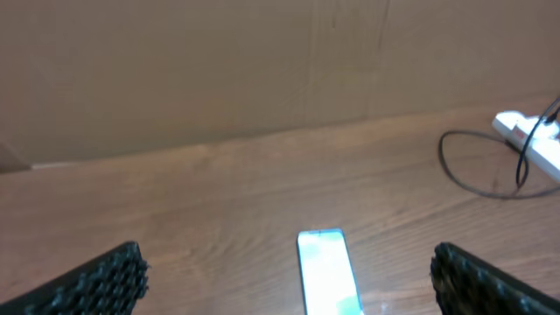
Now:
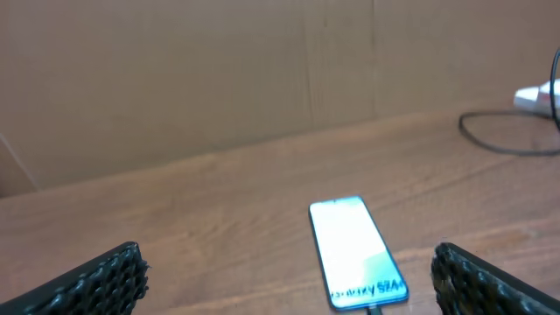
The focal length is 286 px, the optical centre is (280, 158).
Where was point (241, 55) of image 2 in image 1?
[240, 54]
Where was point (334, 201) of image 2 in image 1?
[319, 233]
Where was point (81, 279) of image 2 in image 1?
on the gripper
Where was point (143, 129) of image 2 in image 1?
[131, 116]
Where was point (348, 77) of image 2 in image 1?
[346, 82]
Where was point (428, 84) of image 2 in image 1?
[421, 91]
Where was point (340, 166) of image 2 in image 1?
[327, 184]
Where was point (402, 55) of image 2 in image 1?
[403, 64]
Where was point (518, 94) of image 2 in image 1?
[498, 117]
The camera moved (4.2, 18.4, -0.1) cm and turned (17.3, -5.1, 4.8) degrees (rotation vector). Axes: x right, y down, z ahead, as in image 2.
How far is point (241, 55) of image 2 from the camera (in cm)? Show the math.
In image 1: (240, 54)
Lens distortion: small
Corrected for the turn = (240, 54) rotated by (-17.3, 5.1, -4.8) degrees = (263, 147)
Shift in y = 147 - 55 = 92 px
Pixels from centre = 147 - 158 = -11 px
Depth = (focal length · move down - pixels from centre · move ahead) / shift = (286 · 18.4 - (-11) · (-0.1)) / 92 = (5262.4 - 1.1) / 92 = 5261.3 / 92 = 57.2 cm
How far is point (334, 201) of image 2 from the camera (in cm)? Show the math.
In image 1: (319, 233)
Lens distortion: small
Corrected for the turn = (319, 233) rotated by (-17.3, 5.1, -4.8) degrees = (364, 334)
Shift in y = 334 - 201 = 133 px
Pixels from centre = 334 - 158 = 176 px
Depth = (focal length · move down - pixels from centre · move ahead) / shift = (286 · 18.4 - 176 · (-0.1)) / 133 = (5262.4 - (-17.6)) / 133 = 5280 / 133 = 39.7 cm
